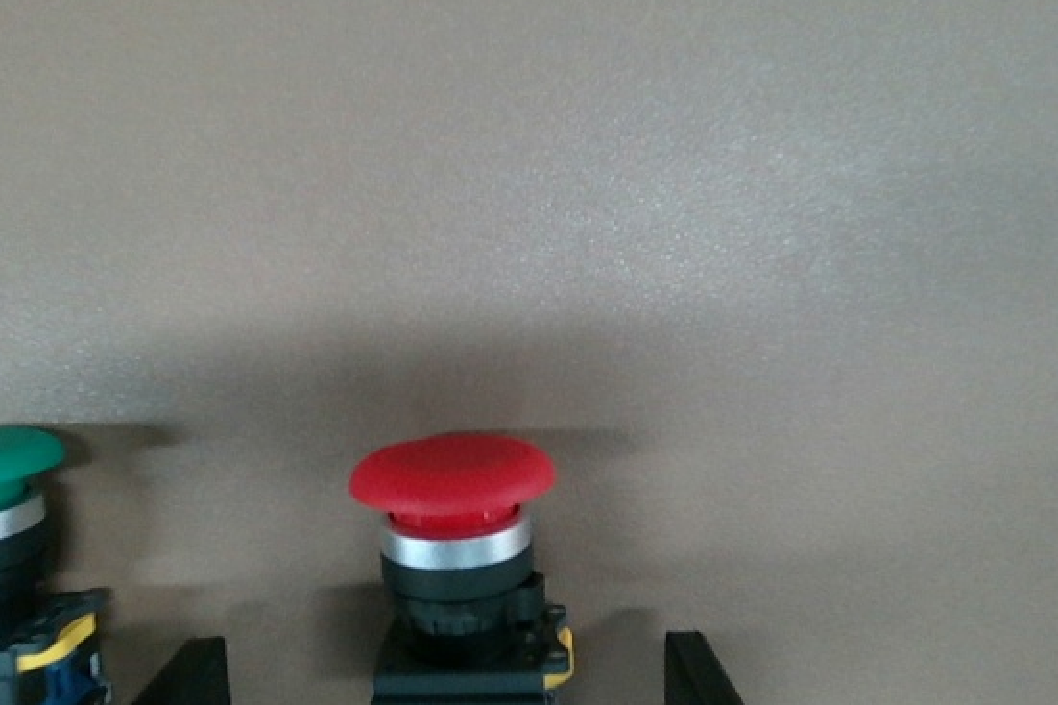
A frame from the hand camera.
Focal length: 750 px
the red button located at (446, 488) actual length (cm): 3.8
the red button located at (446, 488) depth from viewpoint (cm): 13.6
